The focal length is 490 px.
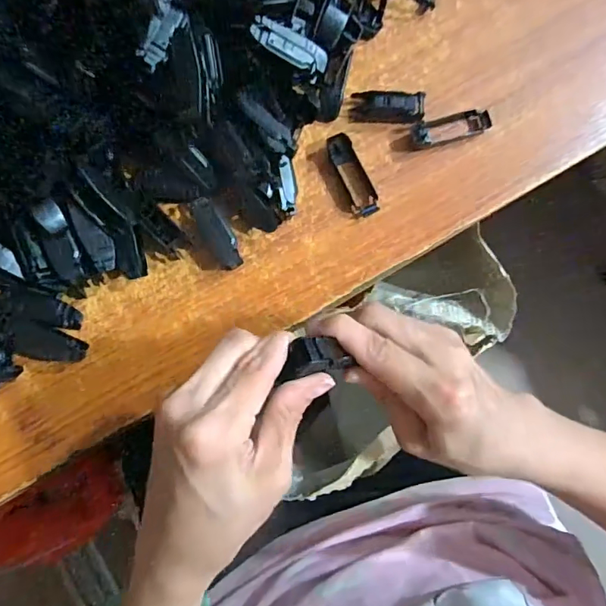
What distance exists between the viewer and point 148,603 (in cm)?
22.5

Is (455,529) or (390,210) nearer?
(390,210)

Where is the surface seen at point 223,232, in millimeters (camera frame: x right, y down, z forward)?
(-50, -45, 313)

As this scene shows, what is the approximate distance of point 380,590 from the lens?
1.193 ft

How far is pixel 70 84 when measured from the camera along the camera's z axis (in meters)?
0.276

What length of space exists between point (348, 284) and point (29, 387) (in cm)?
21.7

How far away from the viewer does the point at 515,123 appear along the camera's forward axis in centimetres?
34.0

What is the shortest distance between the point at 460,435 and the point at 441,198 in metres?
0.172

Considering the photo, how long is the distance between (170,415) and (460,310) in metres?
0.347

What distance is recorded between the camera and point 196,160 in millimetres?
308

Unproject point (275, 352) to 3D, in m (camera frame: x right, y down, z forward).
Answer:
(-0.013, 0.023, 0.229)

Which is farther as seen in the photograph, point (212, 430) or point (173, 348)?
point (173, 348)

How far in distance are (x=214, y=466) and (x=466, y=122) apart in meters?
0.279

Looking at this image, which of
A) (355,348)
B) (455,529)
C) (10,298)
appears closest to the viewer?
(355,348)

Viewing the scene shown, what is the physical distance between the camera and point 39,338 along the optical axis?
31.2 centimetres

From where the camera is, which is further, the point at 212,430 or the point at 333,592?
the point at 333,592

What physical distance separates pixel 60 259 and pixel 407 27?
28.0 centimetres

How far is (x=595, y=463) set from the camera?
0.277m

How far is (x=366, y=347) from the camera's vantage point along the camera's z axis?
0.234 metres

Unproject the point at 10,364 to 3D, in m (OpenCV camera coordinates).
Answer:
(-0.187, 0.039, 0.314)

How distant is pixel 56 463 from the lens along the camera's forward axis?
1.029ft

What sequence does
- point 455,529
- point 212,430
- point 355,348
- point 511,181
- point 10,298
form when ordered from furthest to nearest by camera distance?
1. point 455,529
2. point 511,181
3. point 10,298
4. point 355,348
5. point 212,430

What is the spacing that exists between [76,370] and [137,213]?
10.8 centimetres
